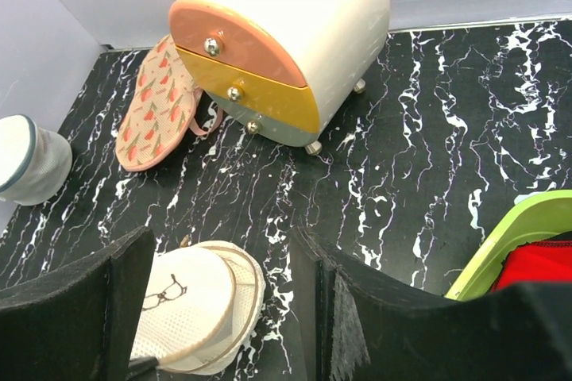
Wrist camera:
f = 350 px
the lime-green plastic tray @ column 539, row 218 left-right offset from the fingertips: Right: 12.0 in.
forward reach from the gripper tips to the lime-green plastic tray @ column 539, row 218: 4.2 in.
